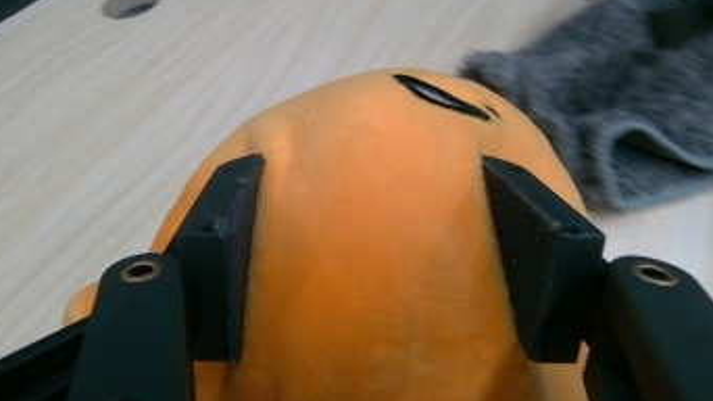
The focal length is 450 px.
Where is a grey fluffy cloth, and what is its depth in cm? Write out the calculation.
Location: (651, 115)
Opposite edges: (597, 5), (680, 194)
Size in pixels = √((680 − 597)² + (194 − 5)²) = 206 px
True size ≈ 10.6 cm
Depth = focal length × true size / size in pixels = 450 × 10.6 / 206 = 23.2 cm
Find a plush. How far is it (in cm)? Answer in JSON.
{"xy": [380, 320], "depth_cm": 8.5}
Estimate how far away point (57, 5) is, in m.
0.382
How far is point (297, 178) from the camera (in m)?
0.096
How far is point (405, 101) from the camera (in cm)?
11.8
